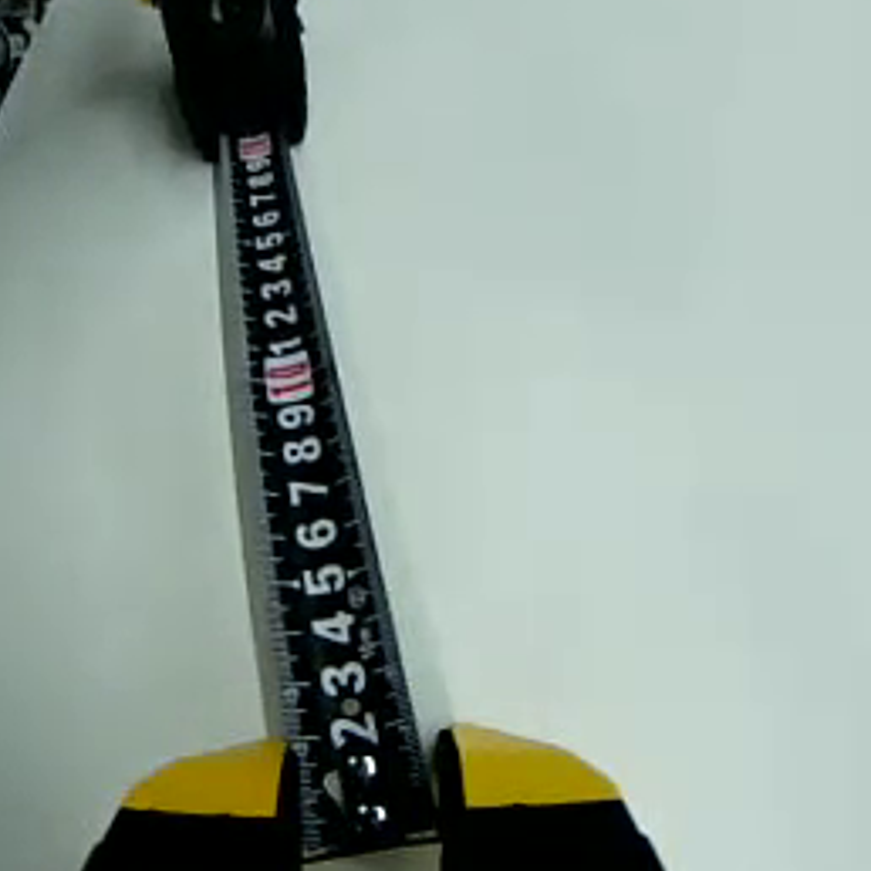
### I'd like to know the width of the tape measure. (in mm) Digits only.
25

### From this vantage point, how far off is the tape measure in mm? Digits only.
124

